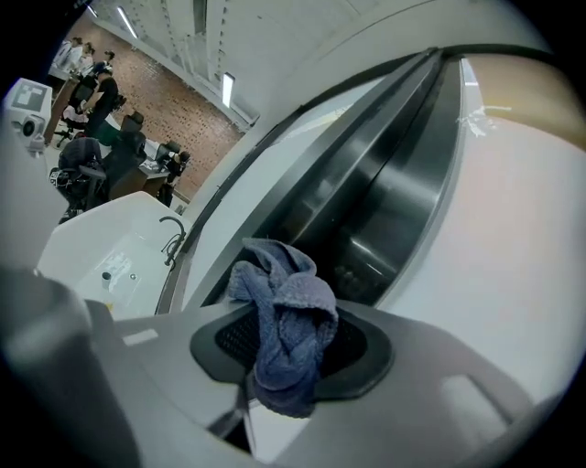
> Estimate, in the real 3D scene, the distance from the spot at pixel (372, 235) to the spot at pixel (215, 129). Reply in plain English.
Looks like 160.8 inches.
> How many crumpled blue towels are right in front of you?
Just one.
> What is the true 3D distance from the spot located at (288, 320) to the spot at pixel (317, 157)? Reply in plain English.
roughly 7.0 inches
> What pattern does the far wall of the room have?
The far wall has a reddish-brown brick pattern.
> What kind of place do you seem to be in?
You seem to be in an indoor workspace with desks, chairs and people in the background.
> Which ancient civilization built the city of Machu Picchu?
The Inca built Machu Picchu in the 15th century.
